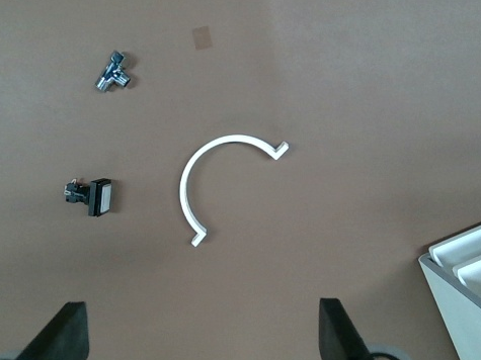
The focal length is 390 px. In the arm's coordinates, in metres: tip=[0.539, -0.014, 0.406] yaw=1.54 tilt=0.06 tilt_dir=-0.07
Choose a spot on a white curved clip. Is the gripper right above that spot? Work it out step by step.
White curved clip: at (274, 153)
Spot straight below the gripper: (223, 162)
Offset right in the image ≈ 0.073 m
Offset up in the image ≈ 0.014 m
Image right, in the arm's axes = (cos(yaw), sin(yaw)) = (cos(1.54), sin(1.54)) = (0.031, 1.000)
Image up, in the arm's axes = (-sin(yaw), cos(yaw)) = (-1.000, 0.031)
Move = offset right × image right + offset up × image up = 0.073 × (0.031, 1.000) + 0.014 × (-1.000, 0.031) = (-0.012, 0.073) m
Goal = tip + move = (0.539, -0.014) + (-0.012, 0.073) = (0.527, 0.059) m
Distance to move = √((-0.012)² + 0.073²) = 0.074 m
Lined up (within 0.02 m)? 0.074 ≥ 0.02, so no
